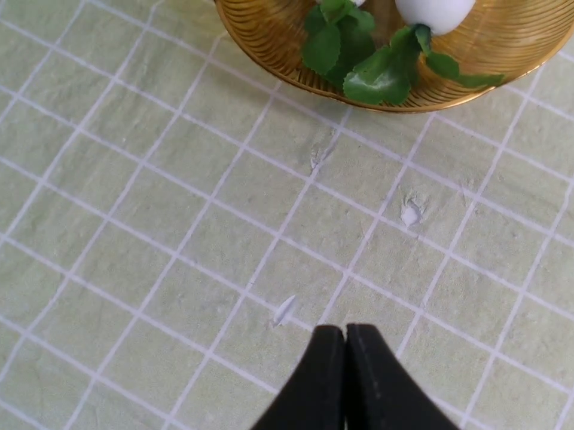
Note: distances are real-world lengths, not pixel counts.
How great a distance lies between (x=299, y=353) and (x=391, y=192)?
11.3cm

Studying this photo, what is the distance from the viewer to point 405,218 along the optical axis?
1.079 ft

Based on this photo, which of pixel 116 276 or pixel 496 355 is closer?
pixel 496 355

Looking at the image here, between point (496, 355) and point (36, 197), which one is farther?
point (36, 197)

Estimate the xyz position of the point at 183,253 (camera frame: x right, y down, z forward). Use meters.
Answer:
(-0.062, 0.023, 0.330)

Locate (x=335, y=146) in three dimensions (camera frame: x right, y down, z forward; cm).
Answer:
(3.1, -4.4, 34.4)

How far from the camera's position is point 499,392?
299 mm

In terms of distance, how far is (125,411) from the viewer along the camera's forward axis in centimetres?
30.9

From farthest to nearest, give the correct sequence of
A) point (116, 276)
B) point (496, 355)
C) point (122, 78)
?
1. point (122, 78)
2. point (116, 276)
3. point (496, 355)

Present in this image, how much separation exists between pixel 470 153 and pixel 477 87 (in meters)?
0.044

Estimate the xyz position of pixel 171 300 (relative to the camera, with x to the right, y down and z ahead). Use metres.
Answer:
(-0.067, 0.050, 0.324)

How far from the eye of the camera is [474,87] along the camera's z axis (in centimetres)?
31.2

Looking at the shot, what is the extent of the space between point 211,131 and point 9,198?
0.128 meters

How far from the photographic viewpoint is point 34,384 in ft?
1.036

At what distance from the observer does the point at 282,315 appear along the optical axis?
31.9cm

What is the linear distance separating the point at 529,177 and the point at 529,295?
74 mm

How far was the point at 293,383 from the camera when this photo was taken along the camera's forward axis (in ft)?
0.292

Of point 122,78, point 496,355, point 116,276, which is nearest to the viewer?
point 496,355

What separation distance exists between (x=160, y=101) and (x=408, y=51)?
0.523 ft

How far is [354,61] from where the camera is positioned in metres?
0.330

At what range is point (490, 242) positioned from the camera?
0.321 metres

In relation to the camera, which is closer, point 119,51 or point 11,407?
point 11,407

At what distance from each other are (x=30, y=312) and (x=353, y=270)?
18.9 centimetres
